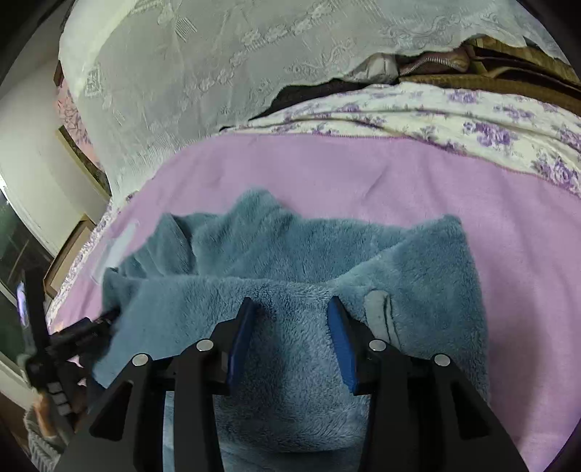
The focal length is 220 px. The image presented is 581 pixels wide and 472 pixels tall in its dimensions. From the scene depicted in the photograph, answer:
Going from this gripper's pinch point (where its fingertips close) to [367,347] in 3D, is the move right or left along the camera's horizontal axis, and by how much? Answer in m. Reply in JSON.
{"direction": "right", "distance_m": 0.026}

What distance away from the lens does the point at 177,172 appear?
0.443 metres

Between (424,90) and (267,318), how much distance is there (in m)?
0.324

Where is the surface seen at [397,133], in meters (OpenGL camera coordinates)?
(0.112, 0.120, -0.196)

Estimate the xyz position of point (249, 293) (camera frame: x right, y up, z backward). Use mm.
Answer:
(-23, -26, -119)

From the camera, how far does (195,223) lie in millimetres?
220

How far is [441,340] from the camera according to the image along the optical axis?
7.8 centimetres

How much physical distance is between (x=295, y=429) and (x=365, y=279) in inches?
3.06

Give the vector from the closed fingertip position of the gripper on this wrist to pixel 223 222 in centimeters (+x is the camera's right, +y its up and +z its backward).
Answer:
(-6.1, 5.7, -5.7)

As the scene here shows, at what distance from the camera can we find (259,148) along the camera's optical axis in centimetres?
32.2

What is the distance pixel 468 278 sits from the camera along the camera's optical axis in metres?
0.083

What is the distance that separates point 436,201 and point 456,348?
0.340 feet

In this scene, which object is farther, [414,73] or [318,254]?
[414,73]

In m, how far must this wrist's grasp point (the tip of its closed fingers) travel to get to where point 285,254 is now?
0.037

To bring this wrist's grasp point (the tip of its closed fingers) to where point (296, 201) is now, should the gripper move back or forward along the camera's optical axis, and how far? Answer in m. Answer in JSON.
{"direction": "forward", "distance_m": 0.076}

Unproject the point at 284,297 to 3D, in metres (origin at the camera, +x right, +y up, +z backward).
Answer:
(-0.004, -0.026, -0.111)

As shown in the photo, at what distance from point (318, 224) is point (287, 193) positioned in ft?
0.269

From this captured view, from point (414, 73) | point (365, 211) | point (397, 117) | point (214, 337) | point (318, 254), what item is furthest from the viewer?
point (414, 73)

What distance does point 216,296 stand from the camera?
0.126 m

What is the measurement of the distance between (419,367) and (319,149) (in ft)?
0.796

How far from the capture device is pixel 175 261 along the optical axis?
0.632ft

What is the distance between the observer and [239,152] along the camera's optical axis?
0.347 meters

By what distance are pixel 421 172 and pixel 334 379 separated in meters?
0.164

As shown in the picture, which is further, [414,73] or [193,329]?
[414,73]

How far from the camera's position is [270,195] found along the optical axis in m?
0.196

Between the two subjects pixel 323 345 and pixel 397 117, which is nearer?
pixel 323 345

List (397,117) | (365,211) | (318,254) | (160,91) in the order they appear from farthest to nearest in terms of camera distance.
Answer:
(160,91), (397,117), (365,211), (318,254)
